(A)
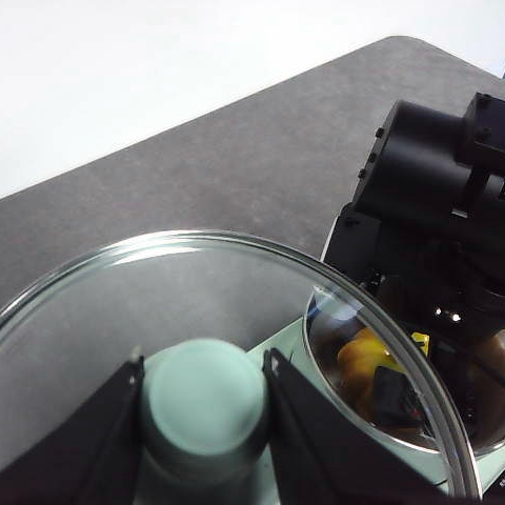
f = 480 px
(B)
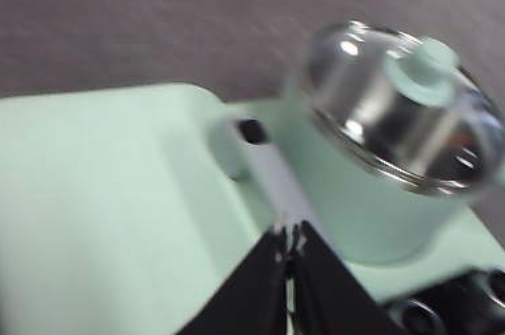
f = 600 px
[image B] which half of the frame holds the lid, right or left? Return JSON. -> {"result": "right"}
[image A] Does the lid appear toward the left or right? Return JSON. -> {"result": "left"}
